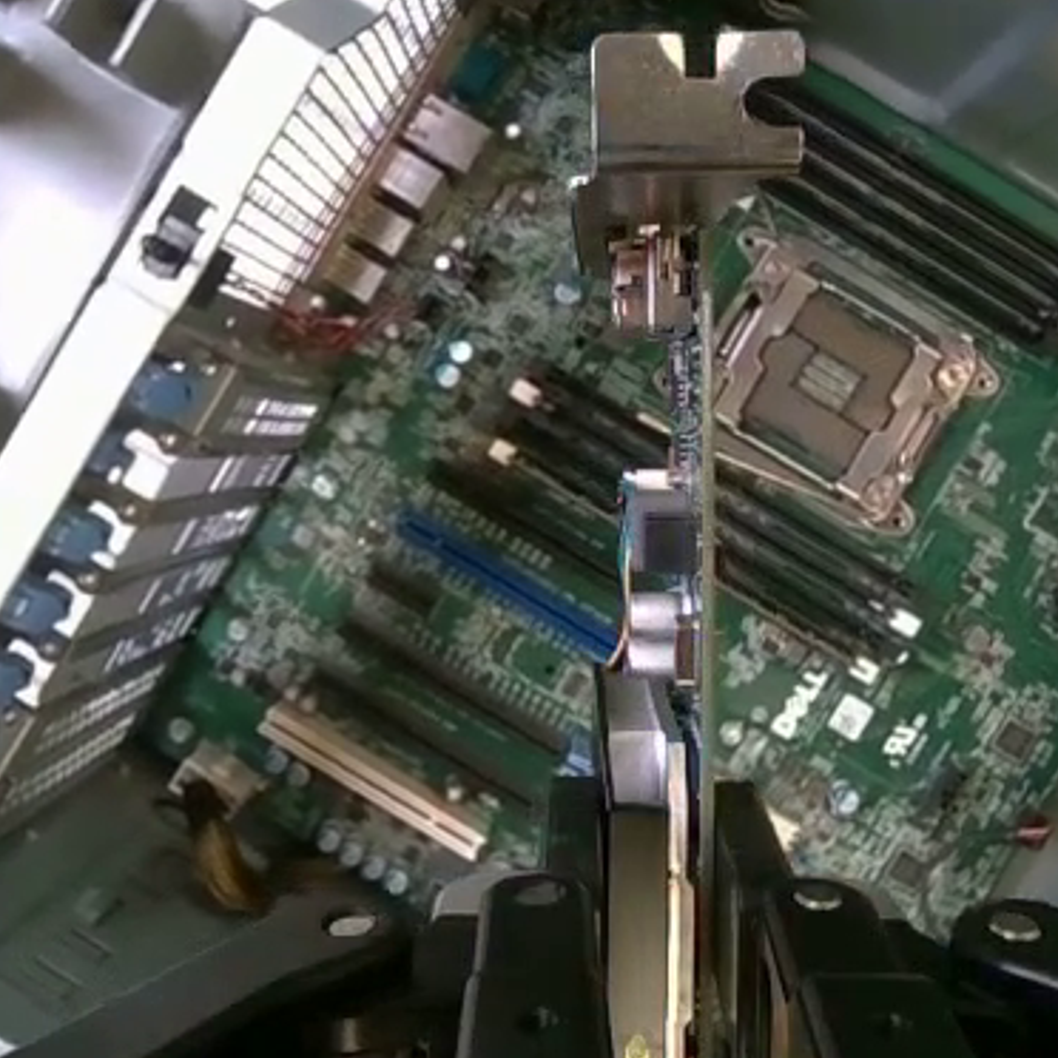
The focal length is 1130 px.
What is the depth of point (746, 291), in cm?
38.0
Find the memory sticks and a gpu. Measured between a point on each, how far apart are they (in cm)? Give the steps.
Memory sticks: at (942, 234), depth ≈ 38.1 cm
Gpu: at (675, 604), depth ≈ 16.3 cm
Difference across the image ≈ 14.9 cm
Depth difference = 38.1 - 16.3 = 21.8 cm
Distance = √(difference across the image² + depth difference²) = √(14.9² + 21.8²) = 26.4 cm
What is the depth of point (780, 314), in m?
0.378
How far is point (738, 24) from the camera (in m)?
0.381
